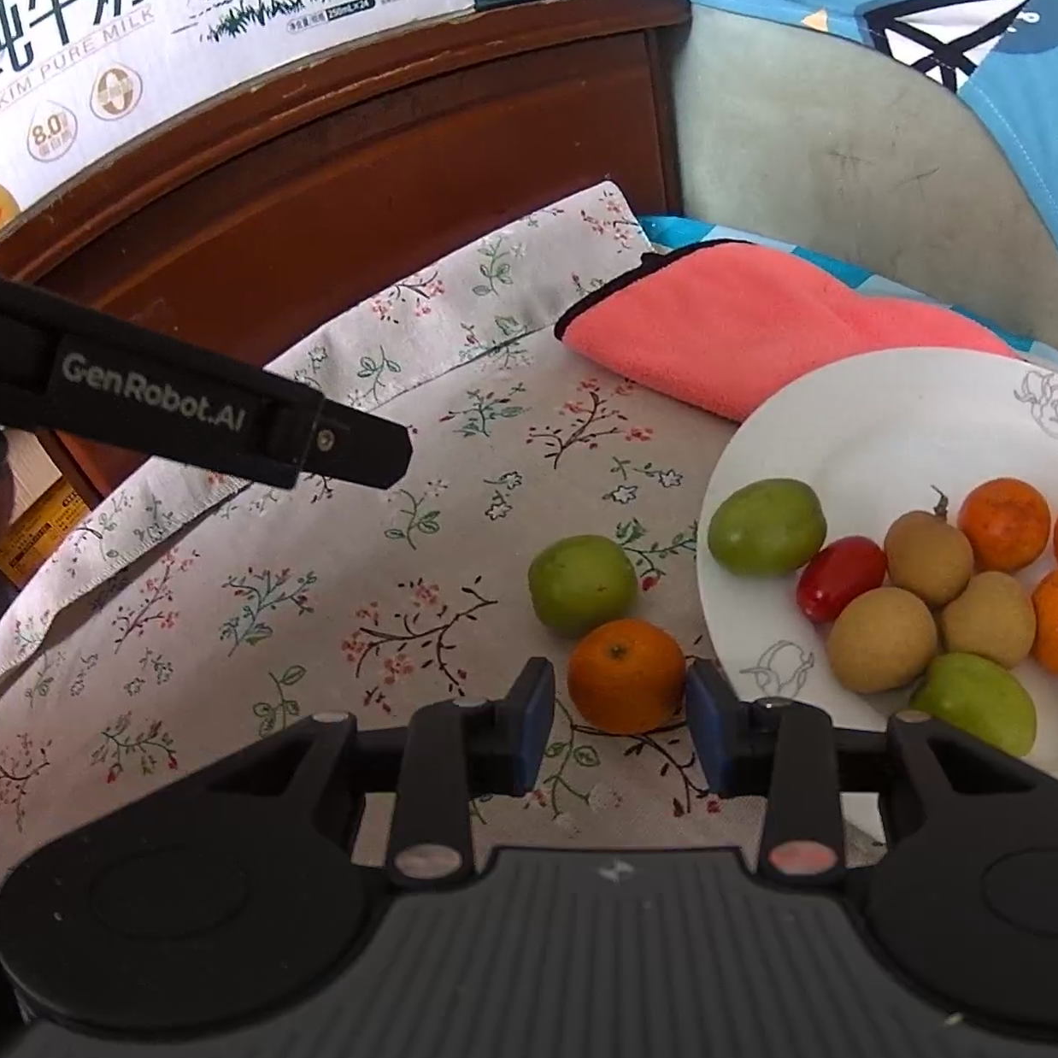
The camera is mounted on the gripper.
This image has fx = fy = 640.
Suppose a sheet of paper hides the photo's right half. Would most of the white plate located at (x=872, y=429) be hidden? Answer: Yes.
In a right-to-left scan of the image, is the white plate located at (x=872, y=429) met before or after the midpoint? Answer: Before.
